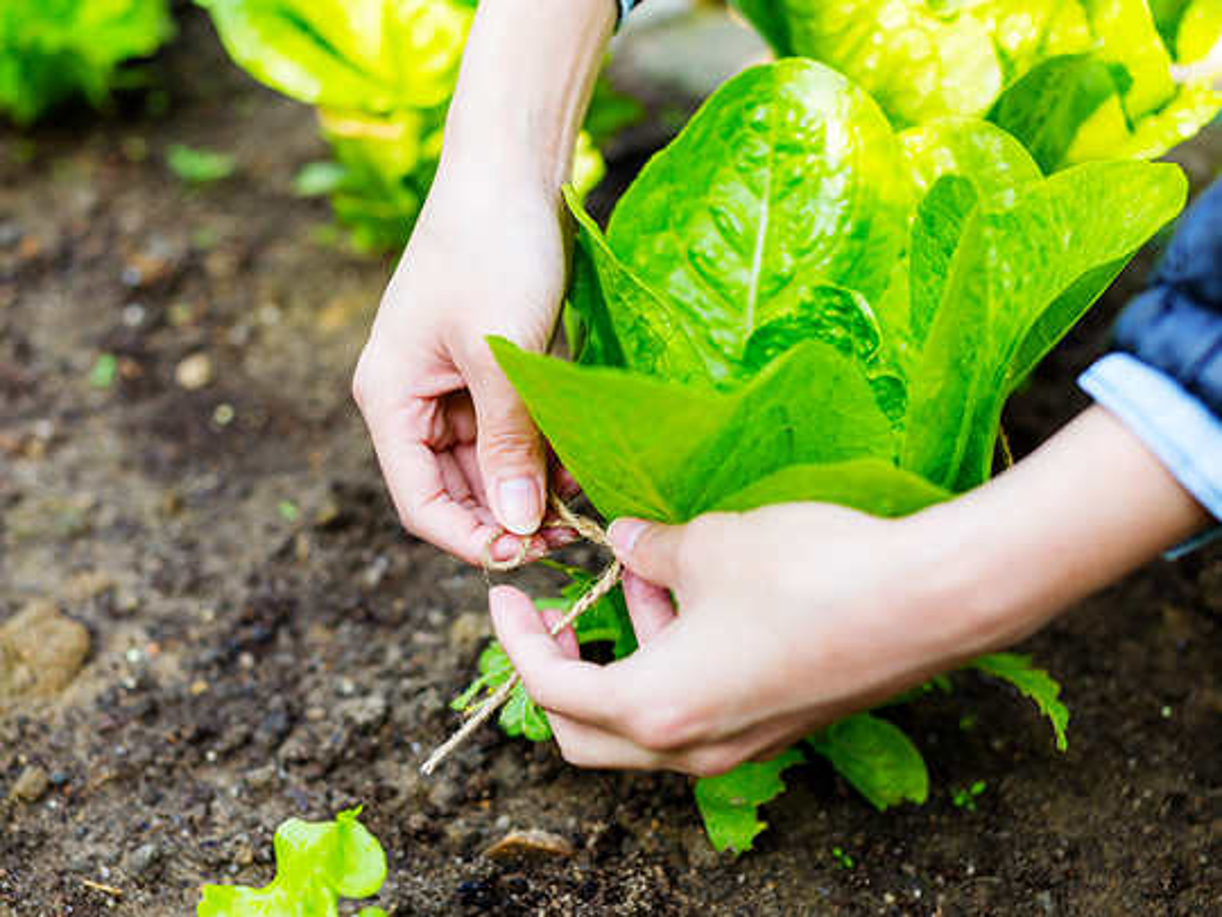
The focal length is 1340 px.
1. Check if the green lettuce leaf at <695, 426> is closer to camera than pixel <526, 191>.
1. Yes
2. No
1.
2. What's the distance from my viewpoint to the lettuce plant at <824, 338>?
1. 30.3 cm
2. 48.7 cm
2.
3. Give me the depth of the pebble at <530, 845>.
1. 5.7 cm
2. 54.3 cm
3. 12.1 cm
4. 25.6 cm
2.
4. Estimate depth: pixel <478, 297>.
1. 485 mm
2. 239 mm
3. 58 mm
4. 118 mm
1.
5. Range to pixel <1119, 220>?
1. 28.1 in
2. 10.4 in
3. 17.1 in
3.
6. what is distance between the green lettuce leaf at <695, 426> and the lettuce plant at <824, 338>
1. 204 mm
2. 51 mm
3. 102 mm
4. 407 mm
3.
